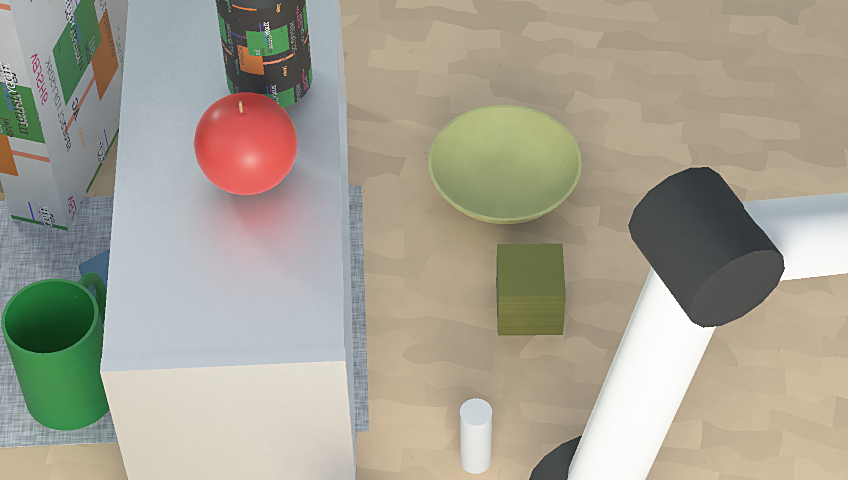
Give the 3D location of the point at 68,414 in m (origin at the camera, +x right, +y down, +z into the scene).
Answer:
(-0.299, 0.147, 1.593)

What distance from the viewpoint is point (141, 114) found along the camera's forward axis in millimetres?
1540

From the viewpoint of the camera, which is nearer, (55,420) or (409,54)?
(55,420)

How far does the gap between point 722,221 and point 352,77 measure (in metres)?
0.721

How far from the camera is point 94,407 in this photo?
5.256 feet

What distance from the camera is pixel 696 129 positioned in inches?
71.50

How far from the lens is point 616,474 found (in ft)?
4.499

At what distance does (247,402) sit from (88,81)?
0.436 meters

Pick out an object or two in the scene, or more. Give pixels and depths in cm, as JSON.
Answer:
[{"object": "block", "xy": [530, 289], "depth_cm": 162.7}, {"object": "cylinder", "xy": [475, 435], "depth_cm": 153.4}]

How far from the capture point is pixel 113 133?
5.937ft

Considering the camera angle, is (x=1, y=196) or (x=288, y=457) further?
(x=1, y=196)

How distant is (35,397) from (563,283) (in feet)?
1.499

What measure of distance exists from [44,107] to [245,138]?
0.282 meters

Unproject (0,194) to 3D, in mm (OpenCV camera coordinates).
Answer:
(-586, -63, 2620)

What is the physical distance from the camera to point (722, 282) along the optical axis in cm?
120.5

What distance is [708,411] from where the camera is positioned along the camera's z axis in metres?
1.615

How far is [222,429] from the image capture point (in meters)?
1.448
